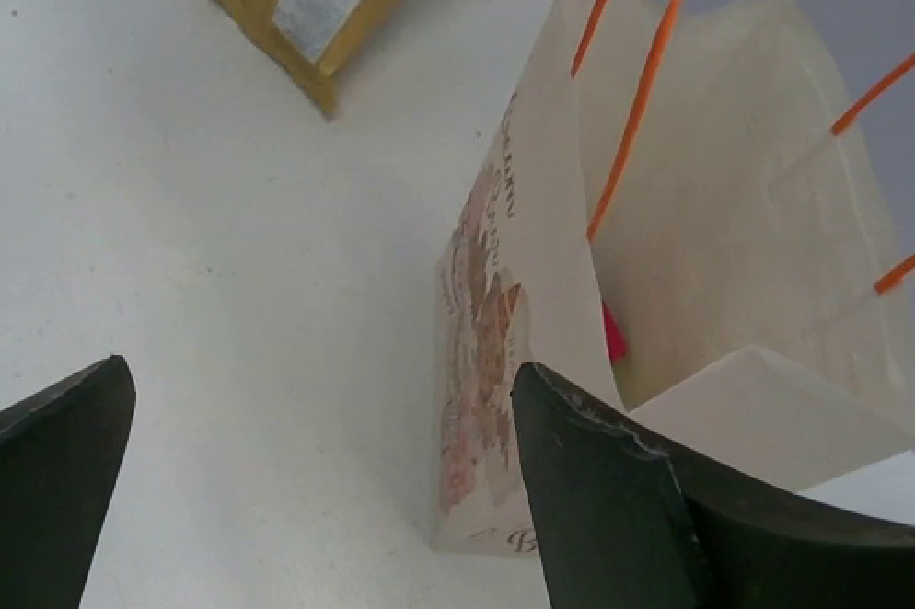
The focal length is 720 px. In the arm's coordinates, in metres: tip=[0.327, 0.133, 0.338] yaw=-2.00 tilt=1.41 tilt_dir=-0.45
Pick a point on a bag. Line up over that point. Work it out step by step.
Bag: at (742, 265)
Going straight down, the gripper lands at: (267, 594)
Error right in the image ≈ 0.212 m
Error up in the image ≈ 0.128 m
Image right, in the arm's axes = (cos(yaw), sin(yaw)) = (cos(-2.00), sin(-2.00)) = (-0.416, -0.909)
Image up, in the arm's axes = (-sin(yaw), cos(yaw)) = (0.909, -0.416)
Move = error right × image right + error up × image up = 0.212 × (-0.416, -0.909) + 0.128 × (0.909, -0.416) = (0.028, -0.246) m
Goal = tip + move = (0.327, 0.133) + (0.028, -0.246) = (0.355, -0.113) m
Length of the move = √(0.028² + (-0.246)²) = 0.248 m
Lined up to begin with (within 0.02 m)? 0.248 ≥ 0.02, so no
